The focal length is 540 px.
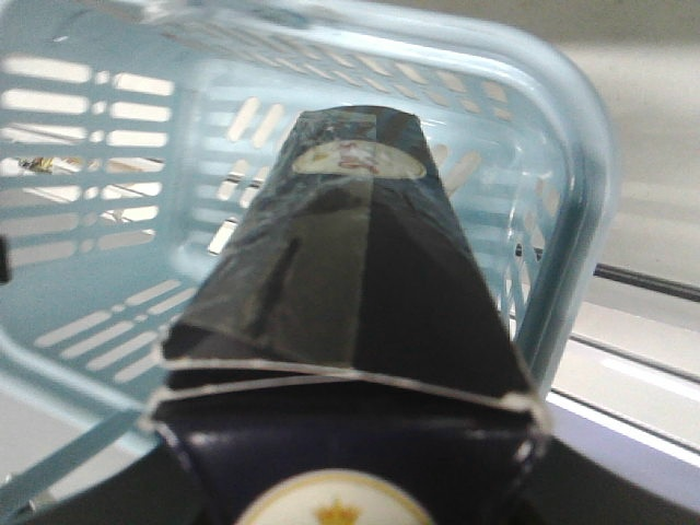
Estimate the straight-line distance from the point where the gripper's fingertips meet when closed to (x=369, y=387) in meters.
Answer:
0.057

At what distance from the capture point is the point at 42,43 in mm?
261

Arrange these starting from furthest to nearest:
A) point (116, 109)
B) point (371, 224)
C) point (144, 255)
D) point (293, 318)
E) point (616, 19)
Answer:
point (144, 255) > point (116, 109) > point (616, 19) > point (371, 224) > point (293, 318)

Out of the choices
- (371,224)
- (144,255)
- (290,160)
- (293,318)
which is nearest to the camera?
(293,318)

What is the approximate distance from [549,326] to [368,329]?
11.2 centimetres

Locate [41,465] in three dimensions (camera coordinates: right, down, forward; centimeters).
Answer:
(-11.2, 8.1, 19.7)

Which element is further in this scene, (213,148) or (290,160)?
(213,148)

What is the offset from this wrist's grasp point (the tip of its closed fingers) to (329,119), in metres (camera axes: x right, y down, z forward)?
(-0.007, -0.068, 0.048)

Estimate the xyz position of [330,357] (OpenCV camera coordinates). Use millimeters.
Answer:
(-3, 14, 67)

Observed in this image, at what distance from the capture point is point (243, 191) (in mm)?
353

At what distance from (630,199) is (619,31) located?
90mm

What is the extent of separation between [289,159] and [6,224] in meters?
0.212

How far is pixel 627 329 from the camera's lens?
311 millimetres

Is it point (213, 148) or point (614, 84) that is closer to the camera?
point (614, 84)

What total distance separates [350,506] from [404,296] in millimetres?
29

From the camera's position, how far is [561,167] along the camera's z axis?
155mm

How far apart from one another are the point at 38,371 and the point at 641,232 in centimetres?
31.3

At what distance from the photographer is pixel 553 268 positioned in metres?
0.166

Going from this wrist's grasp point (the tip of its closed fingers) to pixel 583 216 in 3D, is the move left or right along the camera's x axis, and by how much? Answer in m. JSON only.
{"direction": "right", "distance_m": 0.069}

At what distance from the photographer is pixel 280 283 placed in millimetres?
82

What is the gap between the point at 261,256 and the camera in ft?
0.298

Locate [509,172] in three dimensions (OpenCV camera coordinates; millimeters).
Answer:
(86, -39, 298)

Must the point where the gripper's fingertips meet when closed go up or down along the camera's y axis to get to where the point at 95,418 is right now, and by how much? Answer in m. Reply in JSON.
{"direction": "down", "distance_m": 0.048}

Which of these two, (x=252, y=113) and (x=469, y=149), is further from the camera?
(x=252, y=113)

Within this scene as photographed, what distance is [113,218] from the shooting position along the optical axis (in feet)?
1.116

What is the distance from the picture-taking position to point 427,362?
0.241ft

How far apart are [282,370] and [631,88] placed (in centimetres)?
27.8
